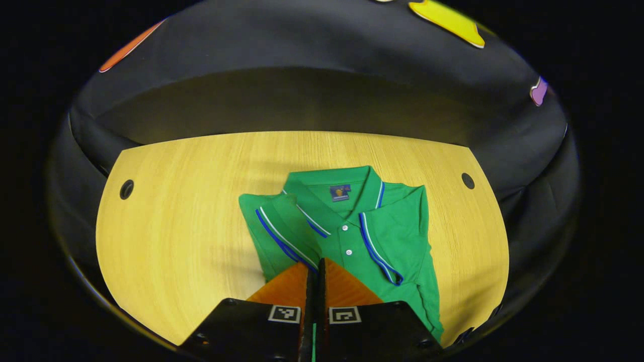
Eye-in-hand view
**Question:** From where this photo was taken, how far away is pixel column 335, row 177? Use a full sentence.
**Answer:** The distance between the camera and pixel column 335, row 177 comes out to 10.0 inches.

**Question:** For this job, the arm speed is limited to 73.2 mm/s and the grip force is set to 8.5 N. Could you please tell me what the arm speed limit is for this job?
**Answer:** The arm speed limit is 73.2 mm/s.

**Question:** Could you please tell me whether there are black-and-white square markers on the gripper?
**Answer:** Yes, there are black-and-white square markers on the gripper.

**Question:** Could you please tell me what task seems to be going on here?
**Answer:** Folding or handling a garment.

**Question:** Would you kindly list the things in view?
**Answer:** In view are a green polo shirt, a wooden table, a gripper with orange fingers and black-and-white markers, dark material around the table, and a few colourful shapes near the top.

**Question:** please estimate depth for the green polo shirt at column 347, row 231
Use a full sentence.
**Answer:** The green polo shirt at column 347, row 231 sits 8.3 inches from the camera.

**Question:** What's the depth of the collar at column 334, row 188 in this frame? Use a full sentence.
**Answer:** The collar at column 334, row 188 sits 9.8 inches from the camera.

